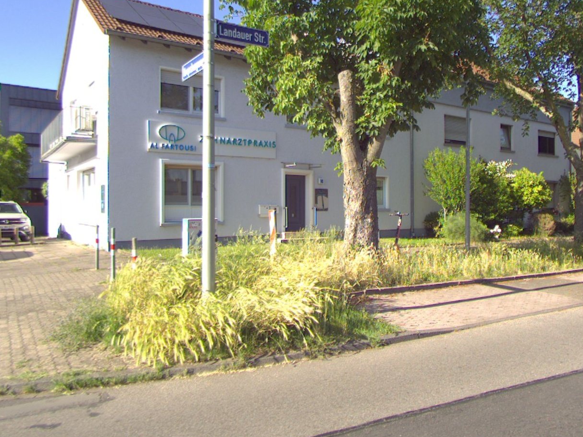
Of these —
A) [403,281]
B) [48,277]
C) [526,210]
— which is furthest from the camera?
[526,210]

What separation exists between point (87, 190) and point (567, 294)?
15.8 metres

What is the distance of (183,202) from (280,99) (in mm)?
7051

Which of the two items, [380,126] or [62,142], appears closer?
[380,126]

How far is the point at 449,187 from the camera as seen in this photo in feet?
64.0

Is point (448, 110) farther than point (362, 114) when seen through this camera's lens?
Yes

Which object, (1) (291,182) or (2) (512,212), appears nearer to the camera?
(1) (291,182)

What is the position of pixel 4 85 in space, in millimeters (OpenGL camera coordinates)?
(-19156, 8565, -31694)

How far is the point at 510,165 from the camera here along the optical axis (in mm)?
24991

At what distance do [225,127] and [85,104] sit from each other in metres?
4.29

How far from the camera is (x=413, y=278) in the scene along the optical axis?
872cm

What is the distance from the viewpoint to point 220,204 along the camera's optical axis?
620 inches

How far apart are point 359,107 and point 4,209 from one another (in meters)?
15.2

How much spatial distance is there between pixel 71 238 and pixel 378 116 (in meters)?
13.3

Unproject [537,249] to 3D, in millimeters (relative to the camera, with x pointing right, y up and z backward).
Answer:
(6184, -763, -11800)

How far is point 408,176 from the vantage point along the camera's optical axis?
20.6 metres

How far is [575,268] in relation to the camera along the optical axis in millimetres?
11056

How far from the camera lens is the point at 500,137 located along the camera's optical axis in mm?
24857

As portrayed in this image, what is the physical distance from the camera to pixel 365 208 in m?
9.05

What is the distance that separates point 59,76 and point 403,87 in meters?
16.9

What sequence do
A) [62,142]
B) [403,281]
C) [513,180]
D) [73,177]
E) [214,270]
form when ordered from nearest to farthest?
[214,270], [403,281], [62,142], [73,177], [513,180]

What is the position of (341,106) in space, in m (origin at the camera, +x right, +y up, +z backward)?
(0.92, 1.99, -8.62)

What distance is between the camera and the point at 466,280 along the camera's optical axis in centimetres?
919
